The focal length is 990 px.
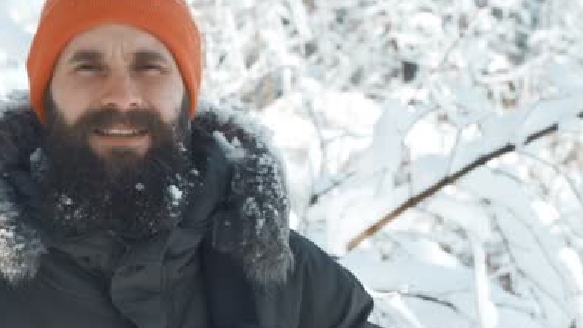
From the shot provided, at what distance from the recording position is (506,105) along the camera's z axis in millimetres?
7206

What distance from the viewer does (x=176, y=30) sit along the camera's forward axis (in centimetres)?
182

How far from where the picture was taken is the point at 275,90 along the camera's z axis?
537cm

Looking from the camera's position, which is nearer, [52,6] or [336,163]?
[52,6]

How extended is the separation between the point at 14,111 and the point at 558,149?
179 inches

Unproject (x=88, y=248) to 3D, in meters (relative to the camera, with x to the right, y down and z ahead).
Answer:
(-0.31, 0.13, 1.51)

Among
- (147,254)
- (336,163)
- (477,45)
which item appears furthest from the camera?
(477,45)

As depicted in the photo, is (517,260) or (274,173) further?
(517,260)

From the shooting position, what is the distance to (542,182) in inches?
160

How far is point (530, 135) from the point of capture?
9.18ft

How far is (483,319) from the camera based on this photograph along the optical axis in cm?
275

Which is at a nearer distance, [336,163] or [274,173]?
[274,173]

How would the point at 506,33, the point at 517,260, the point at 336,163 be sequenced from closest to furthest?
the point at 517,260
the point at 336,163
the point at 506,33

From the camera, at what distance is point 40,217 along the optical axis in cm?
155

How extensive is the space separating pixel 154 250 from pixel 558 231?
2.16 m

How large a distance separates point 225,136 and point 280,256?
29 centimetres

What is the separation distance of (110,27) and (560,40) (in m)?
8.11

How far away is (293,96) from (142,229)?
2.92 m

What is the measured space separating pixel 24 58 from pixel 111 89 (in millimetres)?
942

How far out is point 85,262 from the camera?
4.99ft

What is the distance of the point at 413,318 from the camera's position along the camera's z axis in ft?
9.10

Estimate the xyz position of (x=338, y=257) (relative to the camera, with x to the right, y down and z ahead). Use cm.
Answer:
(13, 27, 284)

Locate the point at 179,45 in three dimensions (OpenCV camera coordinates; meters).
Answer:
(-0.21, -0.22, 1.82)
